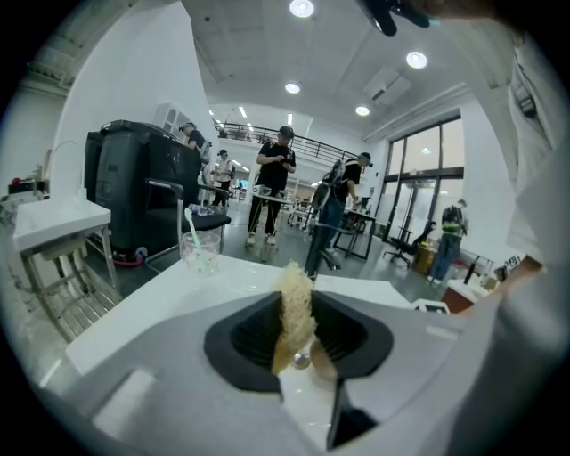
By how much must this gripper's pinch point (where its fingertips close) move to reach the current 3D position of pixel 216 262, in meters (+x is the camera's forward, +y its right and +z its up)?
(0.211, -0.208, -0.041)

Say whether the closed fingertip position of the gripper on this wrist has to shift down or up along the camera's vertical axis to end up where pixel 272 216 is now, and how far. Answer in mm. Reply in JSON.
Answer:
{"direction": "up", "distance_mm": 196}

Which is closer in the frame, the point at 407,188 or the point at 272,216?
the point at 272,216

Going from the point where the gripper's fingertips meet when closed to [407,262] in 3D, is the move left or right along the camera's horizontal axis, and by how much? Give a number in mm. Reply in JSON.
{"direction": "right", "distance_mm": 2574}

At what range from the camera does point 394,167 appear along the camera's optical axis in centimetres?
483.5

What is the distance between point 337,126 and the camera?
20.210 feet

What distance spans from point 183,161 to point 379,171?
701.6cm

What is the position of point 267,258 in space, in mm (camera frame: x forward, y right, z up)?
(1504, -289, -371)

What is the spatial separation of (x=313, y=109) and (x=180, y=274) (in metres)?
8.057

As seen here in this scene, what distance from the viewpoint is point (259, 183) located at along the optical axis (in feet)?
5.605

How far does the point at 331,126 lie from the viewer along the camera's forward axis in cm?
623.0

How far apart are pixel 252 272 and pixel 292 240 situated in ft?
6.923

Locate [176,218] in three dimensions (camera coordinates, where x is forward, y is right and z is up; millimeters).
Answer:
(678, -713, 48)

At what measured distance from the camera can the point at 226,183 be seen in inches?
146.49

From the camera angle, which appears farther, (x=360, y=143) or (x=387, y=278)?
(x=360, y=143)

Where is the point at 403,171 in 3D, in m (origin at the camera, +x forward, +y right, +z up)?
(4.323, 4.494, 2.235)

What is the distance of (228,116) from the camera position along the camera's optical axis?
612.6 centimetres

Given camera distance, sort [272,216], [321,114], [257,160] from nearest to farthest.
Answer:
[257,160] → [272,216] → [321,114]

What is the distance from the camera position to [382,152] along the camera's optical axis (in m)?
5.295

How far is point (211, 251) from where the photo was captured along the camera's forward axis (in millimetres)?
306

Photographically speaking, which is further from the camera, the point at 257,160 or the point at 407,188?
the point at 407,188

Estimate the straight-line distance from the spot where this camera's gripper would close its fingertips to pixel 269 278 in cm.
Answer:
28.1

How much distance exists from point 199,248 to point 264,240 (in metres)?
1.811

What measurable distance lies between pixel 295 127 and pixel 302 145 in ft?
4.901

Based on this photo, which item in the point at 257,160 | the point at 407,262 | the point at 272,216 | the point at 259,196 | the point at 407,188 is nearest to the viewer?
the point at 259,196

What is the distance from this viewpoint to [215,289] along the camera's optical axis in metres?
0.260

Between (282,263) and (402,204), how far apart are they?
207.09 inches
